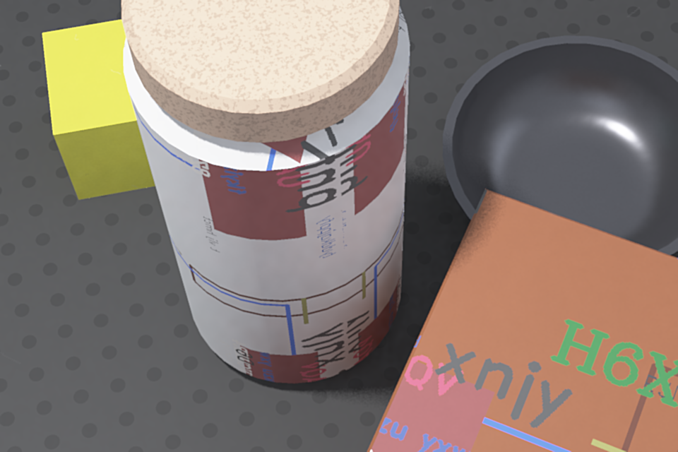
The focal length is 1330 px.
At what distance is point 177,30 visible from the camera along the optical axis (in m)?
0.28

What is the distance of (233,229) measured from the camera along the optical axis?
310 mm

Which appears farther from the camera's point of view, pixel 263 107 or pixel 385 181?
pixel 385 181

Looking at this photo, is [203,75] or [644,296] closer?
[203,75]

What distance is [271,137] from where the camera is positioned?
0.28 m

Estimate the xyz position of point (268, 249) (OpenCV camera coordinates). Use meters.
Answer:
(-0.017, 0.006, 0.316)

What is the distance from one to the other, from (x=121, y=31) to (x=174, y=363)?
104 mm

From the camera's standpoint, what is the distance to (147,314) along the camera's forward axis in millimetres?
408

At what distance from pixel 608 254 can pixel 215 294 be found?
103mm

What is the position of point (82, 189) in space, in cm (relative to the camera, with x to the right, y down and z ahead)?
(-8.2, -1.2, 42.4)

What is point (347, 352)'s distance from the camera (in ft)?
1.25

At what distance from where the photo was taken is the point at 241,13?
280 mm

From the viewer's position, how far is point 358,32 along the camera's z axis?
0.28 m

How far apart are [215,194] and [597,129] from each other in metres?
0.18

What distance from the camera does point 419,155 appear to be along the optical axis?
1.422ft

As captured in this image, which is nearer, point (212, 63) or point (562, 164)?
point (212, 63)

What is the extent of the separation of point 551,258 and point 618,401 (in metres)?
0.04
